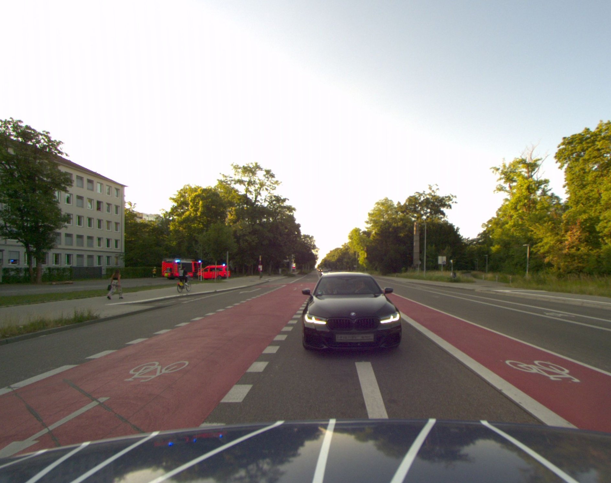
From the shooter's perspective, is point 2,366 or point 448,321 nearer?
point 2,366

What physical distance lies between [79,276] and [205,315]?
39.7 metres

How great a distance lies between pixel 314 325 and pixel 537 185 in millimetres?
54004

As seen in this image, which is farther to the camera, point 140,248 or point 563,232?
point 140,248

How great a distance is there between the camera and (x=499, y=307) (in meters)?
12.3

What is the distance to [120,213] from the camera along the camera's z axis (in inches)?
2384

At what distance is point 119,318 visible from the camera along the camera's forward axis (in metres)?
11.0

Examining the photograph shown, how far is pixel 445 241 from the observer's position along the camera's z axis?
5982 centimetres

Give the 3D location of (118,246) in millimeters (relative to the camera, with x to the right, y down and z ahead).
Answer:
(-35068, 1246, 59956)

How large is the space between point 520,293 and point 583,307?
259 inches

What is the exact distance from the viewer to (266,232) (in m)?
54.2

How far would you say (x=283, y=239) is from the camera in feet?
187

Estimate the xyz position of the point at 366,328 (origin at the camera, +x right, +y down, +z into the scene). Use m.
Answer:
(1.08, 1.53, 4.96)

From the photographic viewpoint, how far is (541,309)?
11500 mm

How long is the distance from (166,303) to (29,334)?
28.0 feet

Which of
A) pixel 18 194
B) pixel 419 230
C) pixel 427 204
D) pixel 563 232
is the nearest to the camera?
pixel 563 232

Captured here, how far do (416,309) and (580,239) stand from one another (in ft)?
112

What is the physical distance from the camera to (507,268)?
45.2 metres

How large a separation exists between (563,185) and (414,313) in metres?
43.5

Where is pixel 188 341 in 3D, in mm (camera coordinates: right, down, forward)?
(-2760, 2405, 7109)

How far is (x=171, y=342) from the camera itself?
7.20 metres

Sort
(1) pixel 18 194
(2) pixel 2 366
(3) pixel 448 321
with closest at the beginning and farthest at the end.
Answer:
(2) pixel 2 366 < (3) pixel 448 321 < (1) pixel 18 194

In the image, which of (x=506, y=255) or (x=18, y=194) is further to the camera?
(x=506, y=255)
